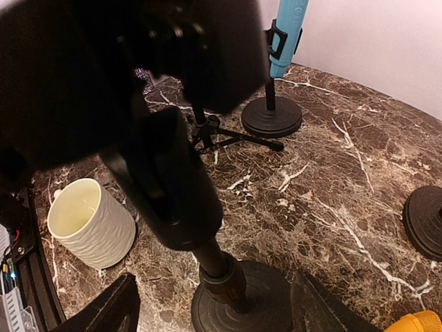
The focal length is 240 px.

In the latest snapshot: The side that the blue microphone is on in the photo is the right.
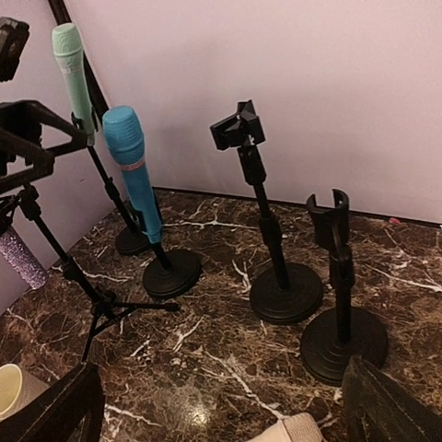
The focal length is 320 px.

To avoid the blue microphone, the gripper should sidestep right.
